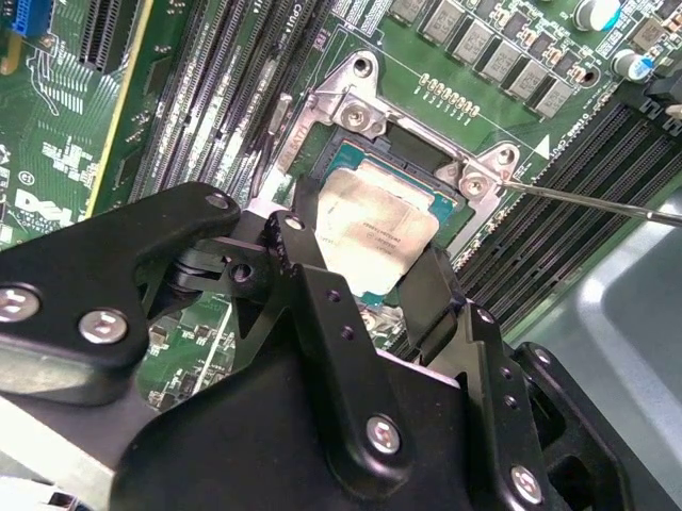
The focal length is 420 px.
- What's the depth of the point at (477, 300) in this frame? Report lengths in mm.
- approx. 174 mm
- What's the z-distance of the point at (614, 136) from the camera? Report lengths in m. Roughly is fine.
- approx. 0.14 m
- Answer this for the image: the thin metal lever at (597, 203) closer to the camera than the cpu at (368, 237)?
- yes
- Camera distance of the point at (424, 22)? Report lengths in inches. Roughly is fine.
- approx. 5 in
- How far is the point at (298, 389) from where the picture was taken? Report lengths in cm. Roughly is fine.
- approx. 7 cm
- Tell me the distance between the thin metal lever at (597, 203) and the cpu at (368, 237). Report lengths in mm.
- approx. 72 mm
